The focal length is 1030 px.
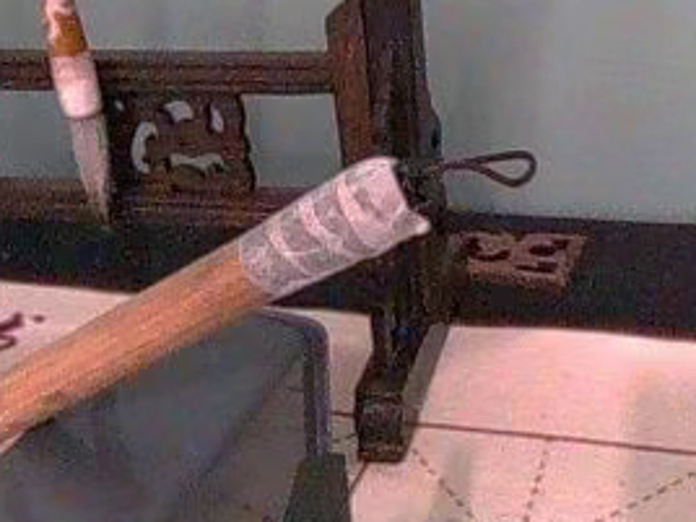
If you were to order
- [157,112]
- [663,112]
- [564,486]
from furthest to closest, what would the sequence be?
[663,112] → [157,112] → [564,486]

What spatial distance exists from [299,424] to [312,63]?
0.11 metres

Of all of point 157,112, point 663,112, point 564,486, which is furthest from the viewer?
point 663,112

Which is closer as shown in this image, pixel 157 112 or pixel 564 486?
pixel 564 486

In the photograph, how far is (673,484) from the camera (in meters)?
0.28

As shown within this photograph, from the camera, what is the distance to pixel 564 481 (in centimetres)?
28.6

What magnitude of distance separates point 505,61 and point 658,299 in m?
0.12

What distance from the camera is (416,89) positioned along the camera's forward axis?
29.6 centimetres

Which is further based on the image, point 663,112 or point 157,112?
point 663,112

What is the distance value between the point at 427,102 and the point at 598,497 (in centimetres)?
12.9

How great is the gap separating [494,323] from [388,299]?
0.236 feet

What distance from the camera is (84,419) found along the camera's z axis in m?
0.23

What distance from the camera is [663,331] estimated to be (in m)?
0.34

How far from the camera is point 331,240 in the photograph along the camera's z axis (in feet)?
0.57

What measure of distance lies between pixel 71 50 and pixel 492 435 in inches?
6.65

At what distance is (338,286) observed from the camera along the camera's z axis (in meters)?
0.40

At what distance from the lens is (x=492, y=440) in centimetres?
30.6

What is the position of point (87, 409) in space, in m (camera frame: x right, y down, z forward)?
(-0.056, 0.032, 0.238)

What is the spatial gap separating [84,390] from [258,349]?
5.0 cm

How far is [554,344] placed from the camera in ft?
1.12

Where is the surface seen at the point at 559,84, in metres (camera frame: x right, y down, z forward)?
(0.085, -0.071, 0.399)

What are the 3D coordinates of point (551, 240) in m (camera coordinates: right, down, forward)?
(0.081, -0.008, 0.400)
